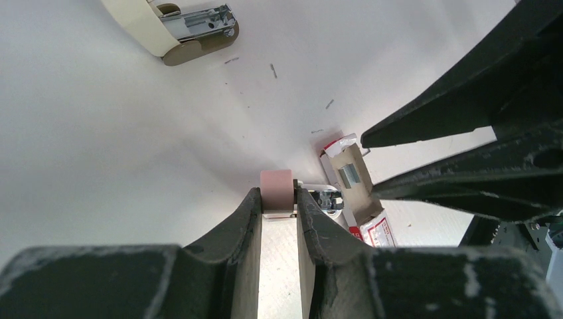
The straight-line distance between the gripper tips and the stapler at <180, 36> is 11.3 centimetres.
